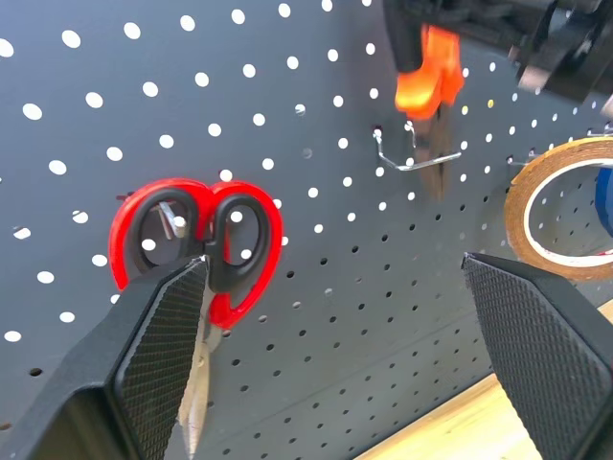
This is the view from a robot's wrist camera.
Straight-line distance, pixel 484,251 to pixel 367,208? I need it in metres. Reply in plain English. Measured point to point, pixel 484,251 and pixel 367,208 are 0.127 metres apart.
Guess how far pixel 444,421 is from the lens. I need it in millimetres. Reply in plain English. In camera coordinates, pixel 444,421 has a depth of 345 millimetres.
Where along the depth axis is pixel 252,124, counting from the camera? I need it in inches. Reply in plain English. Pixel 252,124 sits 7.6 inches from the camera.
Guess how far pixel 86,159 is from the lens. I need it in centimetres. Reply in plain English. The distance between the lens and pixel 86,159 is 16.7 centimetres.
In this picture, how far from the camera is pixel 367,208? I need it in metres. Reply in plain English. Along the camera's viewing axis, pixel 367,208 is 0.241 metres out.
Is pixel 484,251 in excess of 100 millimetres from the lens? yep
